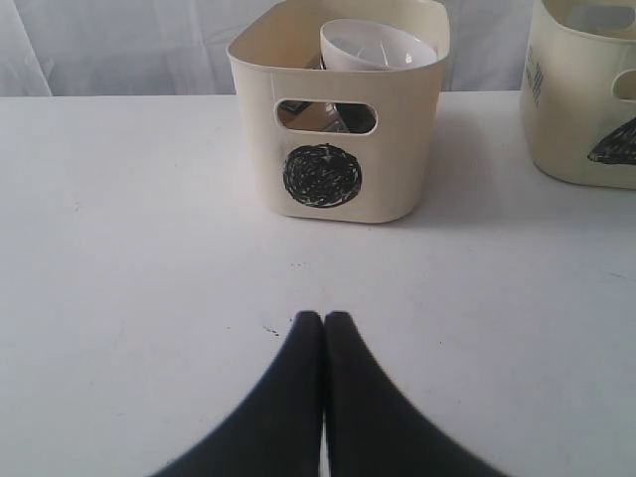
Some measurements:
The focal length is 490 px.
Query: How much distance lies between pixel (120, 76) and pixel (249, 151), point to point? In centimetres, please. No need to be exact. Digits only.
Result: 44
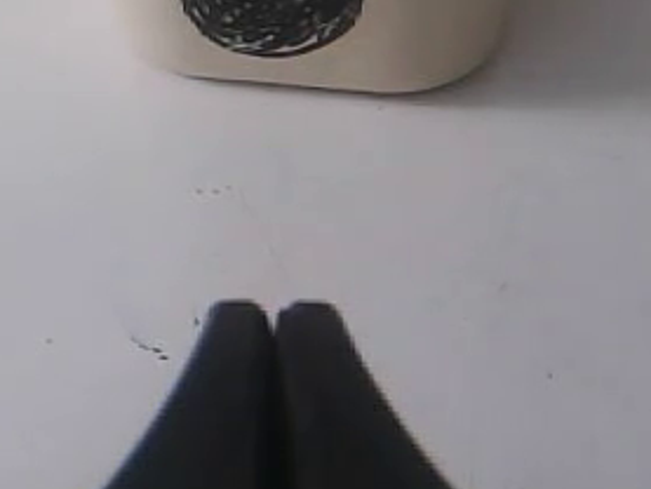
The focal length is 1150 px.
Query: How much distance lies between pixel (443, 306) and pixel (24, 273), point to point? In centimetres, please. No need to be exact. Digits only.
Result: 13
